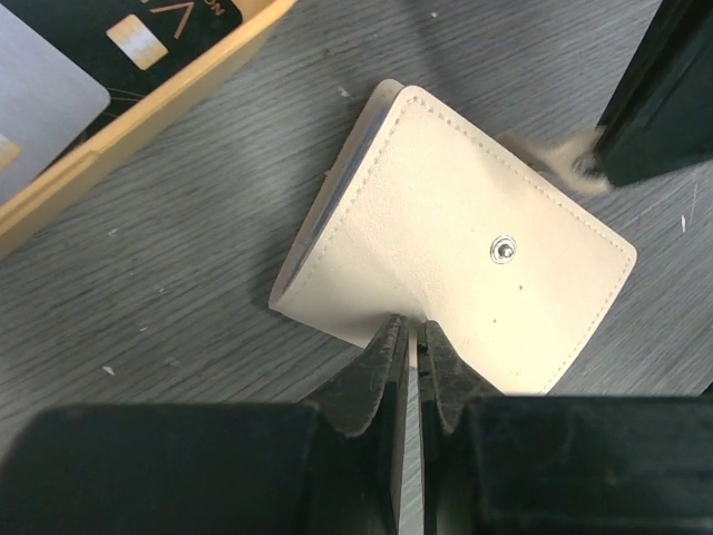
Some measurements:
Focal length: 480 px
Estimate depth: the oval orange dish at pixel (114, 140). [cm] roughly 8.6 centimetres
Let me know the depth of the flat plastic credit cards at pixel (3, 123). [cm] roughly 10.5 centimetres
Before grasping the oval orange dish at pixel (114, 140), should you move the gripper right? nope
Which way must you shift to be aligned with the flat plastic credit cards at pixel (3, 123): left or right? left
